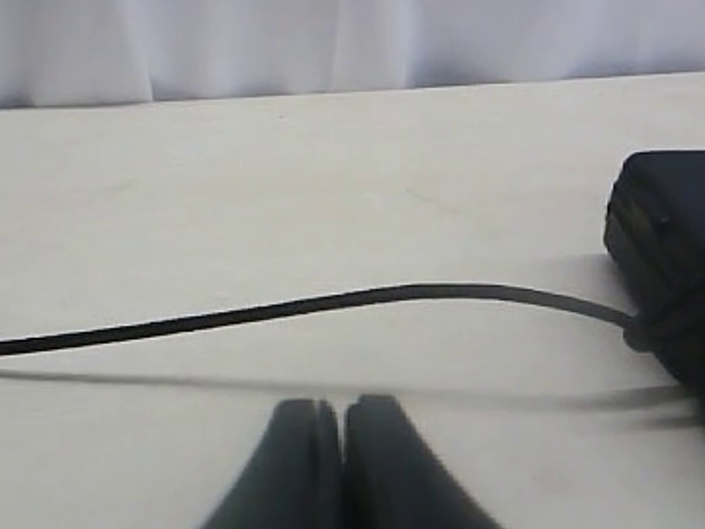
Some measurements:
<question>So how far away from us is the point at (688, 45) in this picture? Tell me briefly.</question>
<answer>Its depth is about 77.4 centimetres.</answer>
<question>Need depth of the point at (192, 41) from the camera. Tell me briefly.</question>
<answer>It's 66.7 centimetres away.</answer>
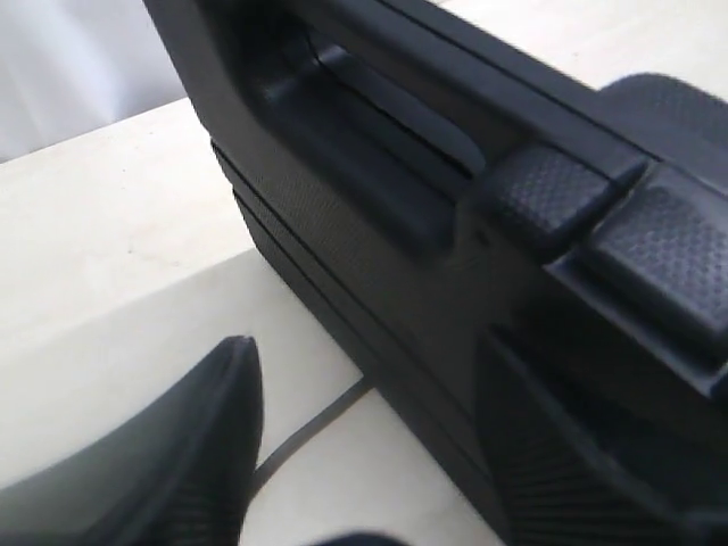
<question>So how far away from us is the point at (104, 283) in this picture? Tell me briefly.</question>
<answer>Its depth is about 36.9 centimetres.</answer>
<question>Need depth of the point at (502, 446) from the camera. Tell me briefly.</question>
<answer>It's 11.2 centimetres away.</answer>
